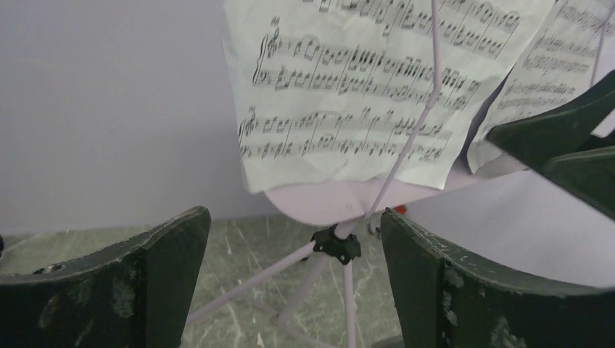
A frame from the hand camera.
> between pixel (123, 274) and pixel (61, 217) which is further from camera
pixel (61, 217)
> how far between pixel (419, 177) and pixel (485, 14)
(in cm)
12.3 centimetres
> Tell me how far into the scene pixel (419, 177) sits, measured from the camera. (in cm)
25.8 centimetres
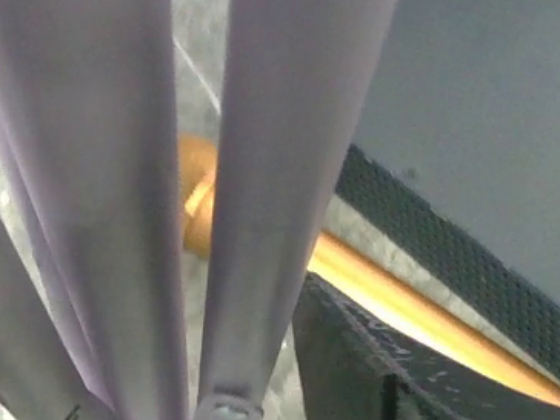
> between pixel (483, 251) and pixel (537, 13) which is further from camera
pixel (537, 13)
> how far between pixel (483, 251) and pixel (514, 133)
(in cm)
5.9 centimetres
> Tell me how far into the scene pixel (465, 240) sits, measured from the camera. (in cm)
27.8 centimetres
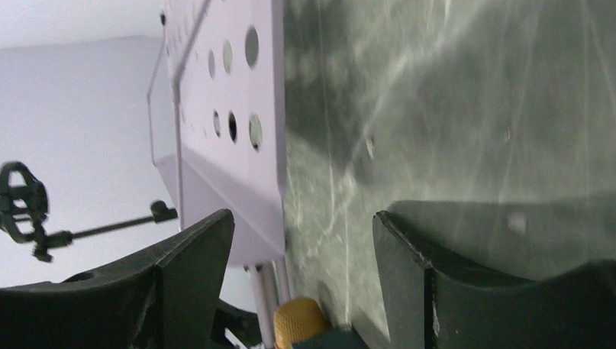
> between pixel (296, 332) and pixel (366, 244) which is further from camera
pixel (296, 332)
> how far between pixel (296, 332) and pixel (526, 13)
(in cm)
26.3 centimetres
> Tell me how far into the scene pixel (95, 111) sits, measured from the camera. (in cm)
79.9 centimetres
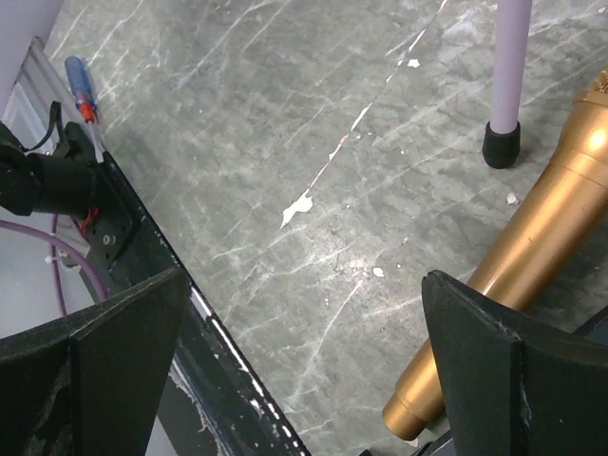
> between pixel (508, 303) and pixel (16, 323) which is further from camera
pixel (16, 323)
> how far between pixel (16, 323) and pixel (291, 339)
(in cm)
46.9 centimetres
> Tell me how far into the scene pixel (494, 183) sits, measured from the camera. (in cm)
23.9 centimetres
